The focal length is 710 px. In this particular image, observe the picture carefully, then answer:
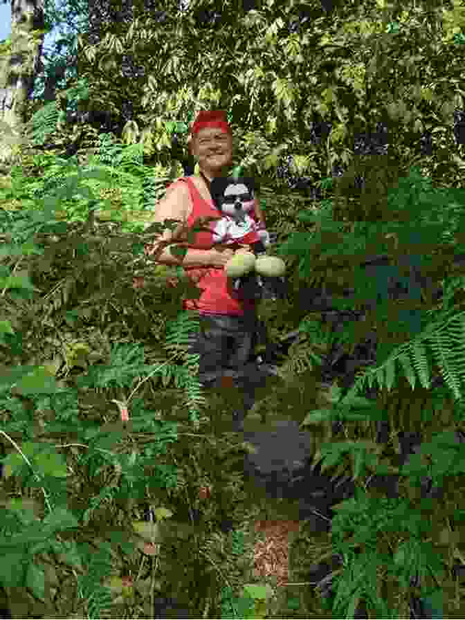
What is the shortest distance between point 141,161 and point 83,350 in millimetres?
4204

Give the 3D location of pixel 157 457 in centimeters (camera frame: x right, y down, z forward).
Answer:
(-22, 43, 205)

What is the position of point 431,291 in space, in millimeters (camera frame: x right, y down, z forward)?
(599, -55, 2143)

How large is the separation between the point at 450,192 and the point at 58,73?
8.50 m

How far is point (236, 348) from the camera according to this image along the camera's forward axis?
3.05 metres

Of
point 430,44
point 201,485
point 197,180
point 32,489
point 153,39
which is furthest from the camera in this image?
point 153,39

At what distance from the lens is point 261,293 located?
2918mm

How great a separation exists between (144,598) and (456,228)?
1.44 meters

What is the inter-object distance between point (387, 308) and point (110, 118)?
28.0 feet

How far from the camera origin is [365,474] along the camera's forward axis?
207cm

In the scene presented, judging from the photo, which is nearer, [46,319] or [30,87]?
[46,319]

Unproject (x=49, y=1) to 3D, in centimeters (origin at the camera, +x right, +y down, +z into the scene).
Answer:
(-333, -561, 1295)

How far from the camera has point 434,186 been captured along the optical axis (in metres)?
3.17

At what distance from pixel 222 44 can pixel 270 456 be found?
5846mm

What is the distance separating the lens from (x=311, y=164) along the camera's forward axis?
6402mm

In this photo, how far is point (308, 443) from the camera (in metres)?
2.46

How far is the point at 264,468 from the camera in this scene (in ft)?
8.13

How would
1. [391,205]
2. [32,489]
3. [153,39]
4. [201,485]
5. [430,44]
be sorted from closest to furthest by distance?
[32,489]
[201,485]
[391,205]
[430,44]
[153,39]

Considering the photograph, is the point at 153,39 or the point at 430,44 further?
the point at 153,39

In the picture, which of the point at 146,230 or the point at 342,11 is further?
the point at 342,11

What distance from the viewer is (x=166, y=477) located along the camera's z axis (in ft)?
6.59

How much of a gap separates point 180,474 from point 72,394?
0.40 metres

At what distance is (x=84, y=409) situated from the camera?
2.16 m
